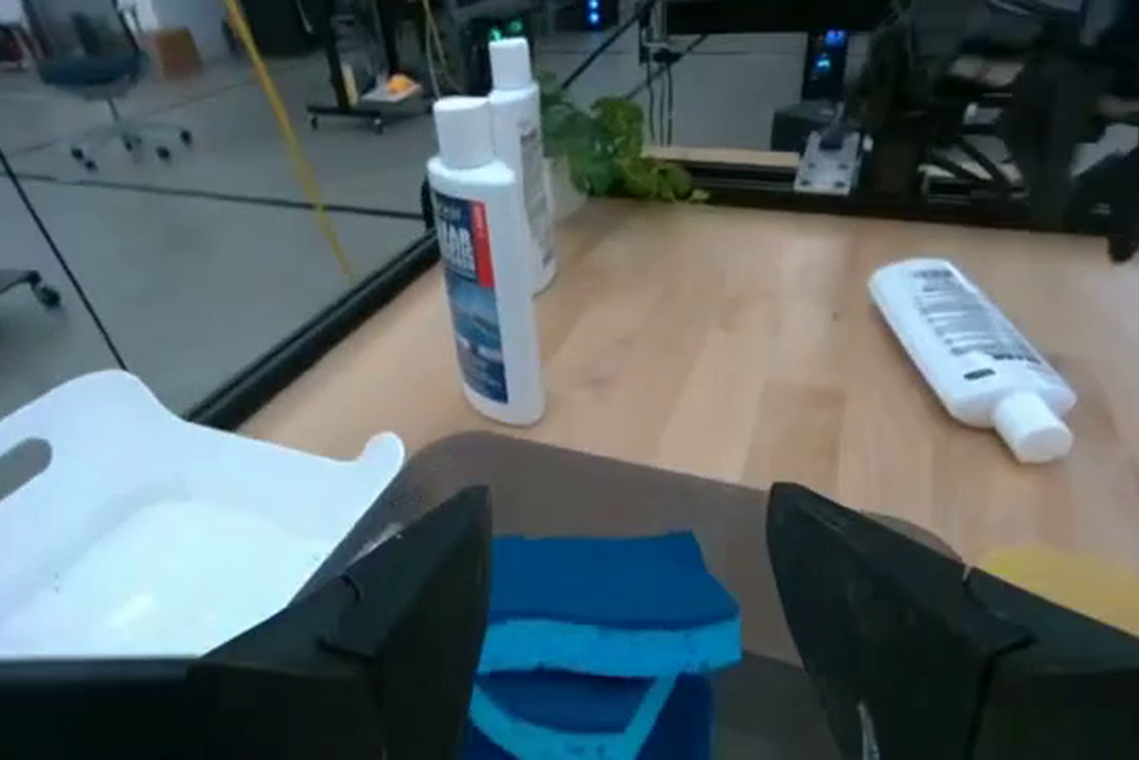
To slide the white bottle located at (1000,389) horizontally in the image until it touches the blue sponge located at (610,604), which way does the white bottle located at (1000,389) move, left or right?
Left
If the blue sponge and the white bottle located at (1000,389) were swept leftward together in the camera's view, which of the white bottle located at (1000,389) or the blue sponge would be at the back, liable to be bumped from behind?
The white bottle
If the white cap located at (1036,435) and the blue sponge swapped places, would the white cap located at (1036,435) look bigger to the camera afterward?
Yes
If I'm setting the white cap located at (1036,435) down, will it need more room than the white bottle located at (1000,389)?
No
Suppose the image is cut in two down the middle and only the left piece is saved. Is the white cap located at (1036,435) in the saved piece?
No
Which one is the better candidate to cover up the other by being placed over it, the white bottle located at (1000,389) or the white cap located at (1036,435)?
The white bottle
